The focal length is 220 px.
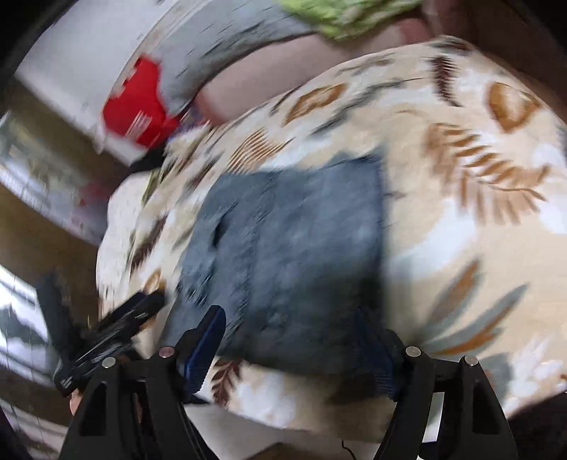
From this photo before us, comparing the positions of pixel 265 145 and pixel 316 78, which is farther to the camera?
pixel 316 78

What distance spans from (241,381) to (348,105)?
1.286 feet

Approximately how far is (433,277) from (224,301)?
164 millimetres

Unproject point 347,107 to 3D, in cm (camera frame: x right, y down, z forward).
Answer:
(9.4, -21.8, 27.5)

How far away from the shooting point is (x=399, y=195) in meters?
0.166

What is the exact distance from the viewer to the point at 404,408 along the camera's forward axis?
44mm

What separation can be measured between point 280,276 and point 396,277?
86 mm

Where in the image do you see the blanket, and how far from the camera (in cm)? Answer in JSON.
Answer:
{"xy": [460, 212], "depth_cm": 13.1}

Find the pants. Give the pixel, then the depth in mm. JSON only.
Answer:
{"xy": [293, 247], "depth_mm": 163}

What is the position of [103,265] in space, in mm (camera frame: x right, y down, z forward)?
(-603, 57, 527)

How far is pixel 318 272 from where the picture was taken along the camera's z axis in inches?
5.94

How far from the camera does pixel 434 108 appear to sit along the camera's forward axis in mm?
169

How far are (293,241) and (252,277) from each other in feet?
0.139

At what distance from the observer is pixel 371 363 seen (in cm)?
8.1

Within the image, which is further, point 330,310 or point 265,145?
point 265,145

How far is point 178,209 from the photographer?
1.413 feet

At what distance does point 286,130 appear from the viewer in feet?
1.106

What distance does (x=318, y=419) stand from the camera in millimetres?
129

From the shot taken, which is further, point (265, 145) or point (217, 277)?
point (265, 145)
